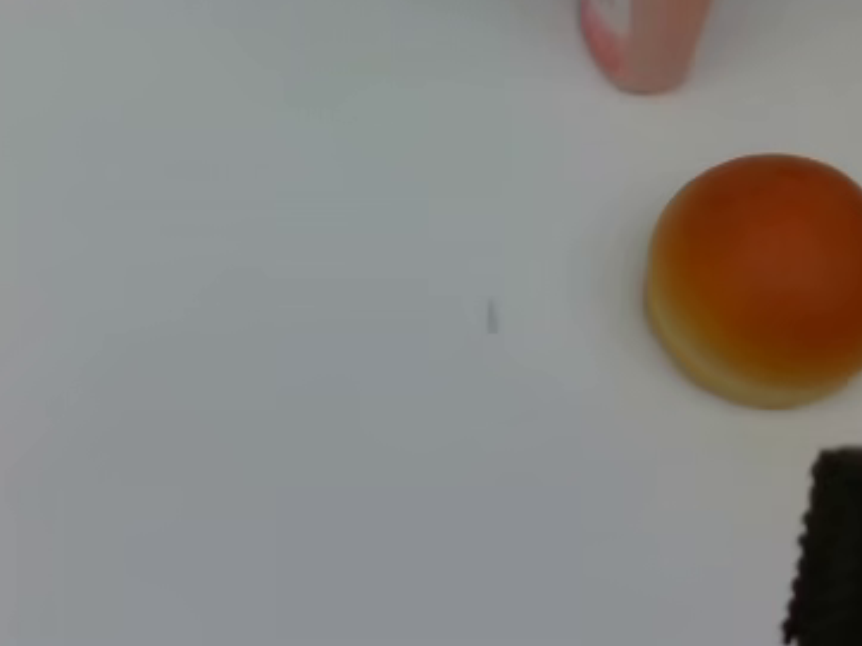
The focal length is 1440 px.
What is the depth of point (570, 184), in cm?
45.8
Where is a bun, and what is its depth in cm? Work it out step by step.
Location: (777, 284)
Edge pixels: (773, 156), (773, 406)
Size in the image = 406 - 156 = 250 px
True size ≈ 6.8 cm
Distance from the camera = focal length × true size / size in the image = 1440 × 6.8 / 250 = 39.2 cm
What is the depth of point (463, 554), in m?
0.39
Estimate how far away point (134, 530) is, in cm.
39.5
